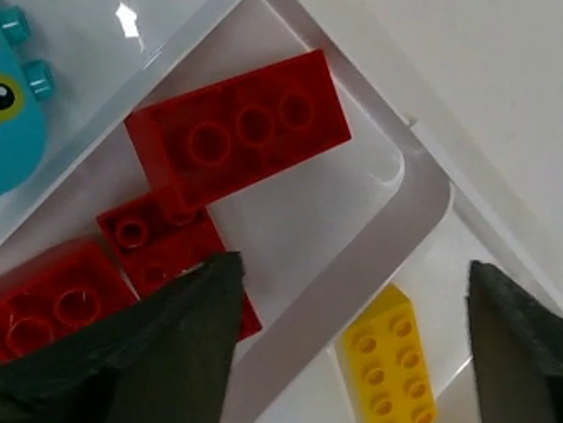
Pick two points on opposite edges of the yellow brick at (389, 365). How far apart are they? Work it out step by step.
True size ≈ 3.3 cm
Endpoints: (345, 376), (424, 357)
Size in pixels = √((424 − 345)² + (376 − 357)²) = 81 px
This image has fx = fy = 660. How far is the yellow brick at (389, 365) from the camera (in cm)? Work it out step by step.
Distance = focal length × true size ÷ size in pixels = 660 × 3.3 ÷ 81 = 26.9 cm
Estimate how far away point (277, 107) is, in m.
0.205
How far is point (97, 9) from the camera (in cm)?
20.0
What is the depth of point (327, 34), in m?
0.198
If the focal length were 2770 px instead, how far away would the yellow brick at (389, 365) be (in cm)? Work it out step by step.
Distance = focal length × true size ÷ size in pixels = 2770 × 3.3 ÷ 81 = 112.9 cm
